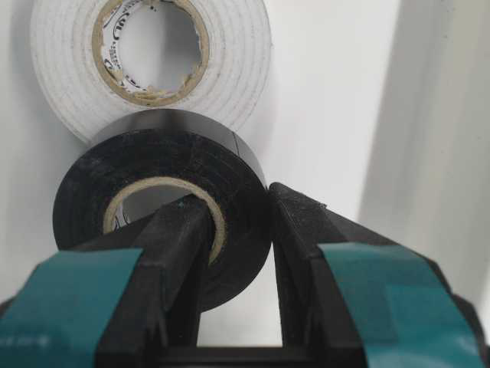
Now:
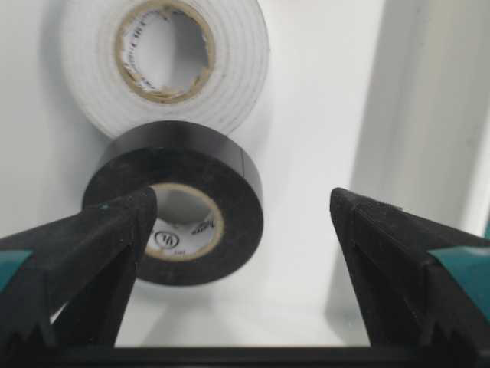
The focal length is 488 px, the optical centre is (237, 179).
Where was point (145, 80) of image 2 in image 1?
[128, 79]
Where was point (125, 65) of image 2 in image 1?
[106, 62]
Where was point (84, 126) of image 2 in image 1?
[61, 131]
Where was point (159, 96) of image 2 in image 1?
[144, 97]
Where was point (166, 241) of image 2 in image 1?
hidden
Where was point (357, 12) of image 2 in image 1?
[371, 2]
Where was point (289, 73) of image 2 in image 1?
[293, 71]
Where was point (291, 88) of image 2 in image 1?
[296, 88]
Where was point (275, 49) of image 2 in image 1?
[278, 44]
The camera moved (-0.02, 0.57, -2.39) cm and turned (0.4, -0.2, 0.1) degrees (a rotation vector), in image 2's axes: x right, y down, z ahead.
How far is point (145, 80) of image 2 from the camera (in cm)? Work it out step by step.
In image 1: (128, 79)
Lens distortion: small
Without the rotation = (128, 79) rotated by (-0.4, 0.2, -0.1) degrees = (130, 83)
Disparity in x = 130 - 145 = -15 px
Pixels from centre = 130 - 237 = -107 px
Depth = (focal length * move right - pixels from centre * move ahead) / disparity = (488 * (-0.02) - (-107) * (-2.39)) / (-15) = (-9.76 - 255.73) / (-15) = -265.49 / (-15) = 17.7 cm
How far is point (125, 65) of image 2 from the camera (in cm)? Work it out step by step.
In image 1: (106, 62)
Lens distortion: small
Without the rotation = (106, 62) rotated by (-0.4, 0.2, -0.1) degrees = (108, 66)
Disparity in x = 108 - 125 = -17 px
Pixels from centre = 108 - 237 = -129 px
Depth = (focal length * move right - pixels from centre * move ahead) / disparity = (488 * (-0.02) - (-129) * (-2.39)) / (-17) = (-9.76 - 308.31) / (-17) = -318.07 / (-17) = 18.7 cm
